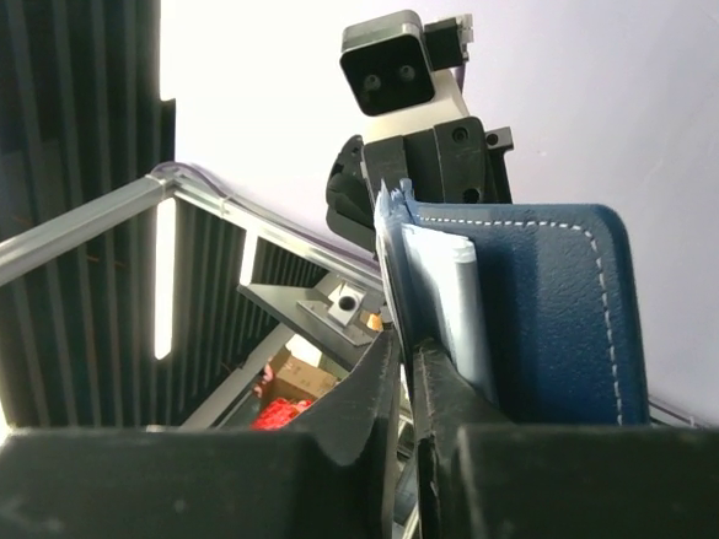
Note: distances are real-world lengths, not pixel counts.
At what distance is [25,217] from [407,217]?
2552 mm

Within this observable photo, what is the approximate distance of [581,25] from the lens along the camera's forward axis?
1.741ft

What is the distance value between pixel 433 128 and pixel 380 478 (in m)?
0.205

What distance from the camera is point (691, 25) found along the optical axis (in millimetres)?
490

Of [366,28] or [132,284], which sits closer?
[366,28]

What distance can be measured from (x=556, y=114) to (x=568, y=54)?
65 millimetres

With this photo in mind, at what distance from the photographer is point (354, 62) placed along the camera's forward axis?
0.261m

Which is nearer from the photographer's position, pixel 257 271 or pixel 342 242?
pixel 342 242

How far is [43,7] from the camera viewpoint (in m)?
2.010

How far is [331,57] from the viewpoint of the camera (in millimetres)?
661

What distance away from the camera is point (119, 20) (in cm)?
224.0

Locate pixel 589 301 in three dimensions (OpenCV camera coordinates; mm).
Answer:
(46, 6, 103)

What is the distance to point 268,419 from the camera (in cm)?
408.1

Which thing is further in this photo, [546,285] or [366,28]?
[366,28]

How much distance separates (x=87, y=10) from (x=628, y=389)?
8.129 ft

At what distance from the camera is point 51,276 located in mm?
2575

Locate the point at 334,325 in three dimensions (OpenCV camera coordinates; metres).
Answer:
(-0.034, 0.084, 0.790)

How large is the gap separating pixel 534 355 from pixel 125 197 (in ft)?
2.574

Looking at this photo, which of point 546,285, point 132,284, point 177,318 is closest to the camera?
point 546,285

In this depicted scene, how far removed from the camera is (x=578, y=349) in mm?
105

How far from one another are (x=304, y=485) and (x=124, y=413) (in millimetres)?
3915

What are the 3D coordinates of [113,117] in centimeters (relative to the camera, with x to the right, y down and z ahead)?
(-105.3, -65.7, 241.9)

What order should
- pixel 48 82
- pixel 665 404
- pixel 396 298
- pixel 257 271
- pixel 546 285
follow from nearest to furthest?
pixel 546 285
pixel 396 298
pixel 665 404
pixel 48 82
pixel 257 271
